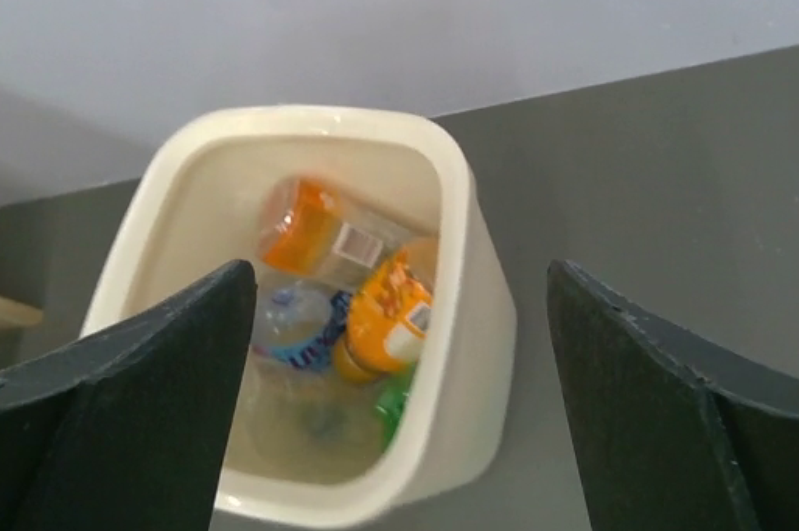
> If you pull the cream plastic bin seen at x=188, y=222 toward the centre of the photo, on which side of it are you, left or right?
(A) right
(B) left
A
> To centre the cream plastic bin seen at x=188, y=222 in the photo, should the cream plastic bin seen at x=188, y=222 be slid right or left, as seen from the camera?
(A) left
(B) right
B
